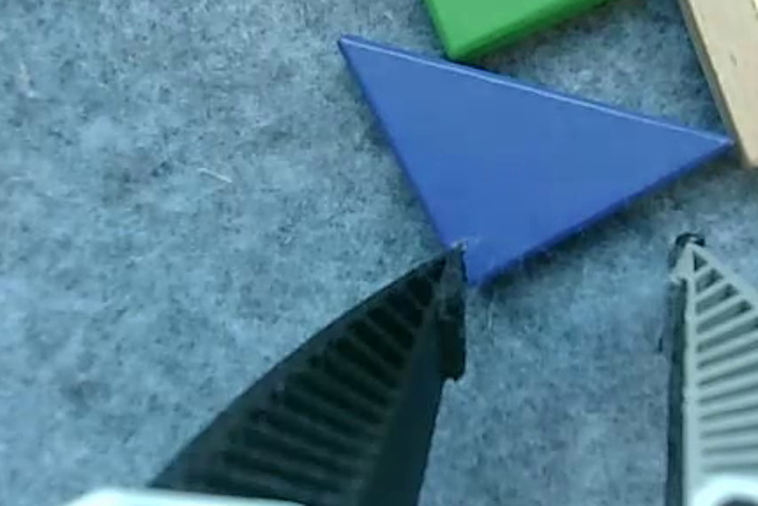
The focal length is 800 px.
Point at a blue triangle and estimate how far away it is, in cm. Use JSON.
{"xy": [515, 163], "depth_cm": 12.3}
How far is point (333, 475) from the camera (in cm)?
8.2
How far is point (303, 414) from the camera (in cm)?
8.9
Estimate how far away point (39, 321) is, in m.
0.139
